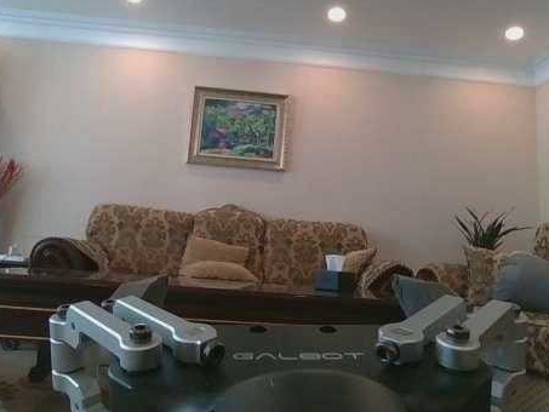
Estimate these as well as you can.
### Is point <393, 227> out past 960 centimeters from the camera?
no

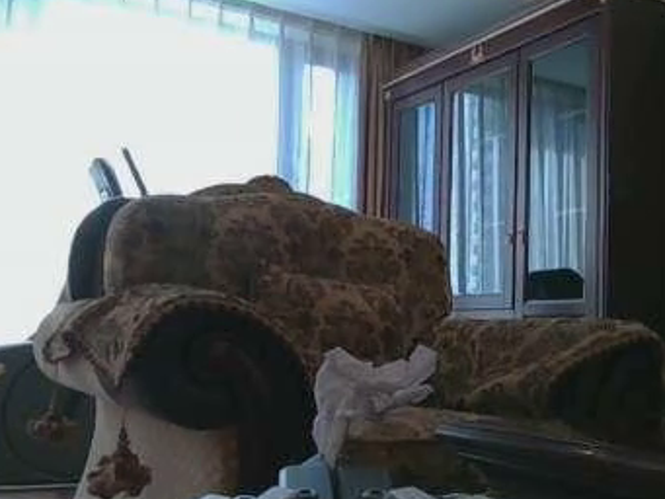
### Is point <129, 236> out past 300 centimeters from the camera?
no

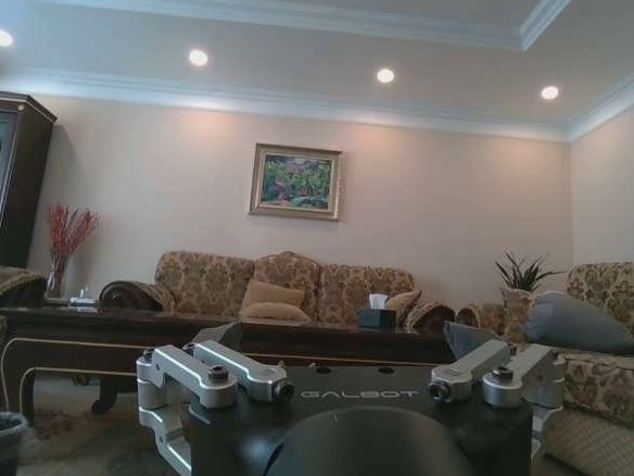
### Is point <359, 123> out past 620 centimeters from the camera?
no

